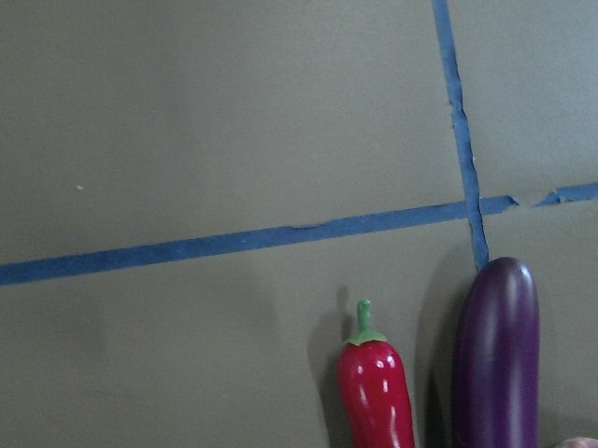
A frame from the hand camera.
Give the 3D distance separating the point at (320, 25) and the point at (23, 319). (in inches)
about 8 inches
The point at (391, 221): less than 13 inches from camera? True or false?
true
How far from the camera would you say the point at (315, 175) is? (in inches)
about 9 inches
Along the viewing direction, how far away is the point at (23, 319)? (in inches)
about 8 inches
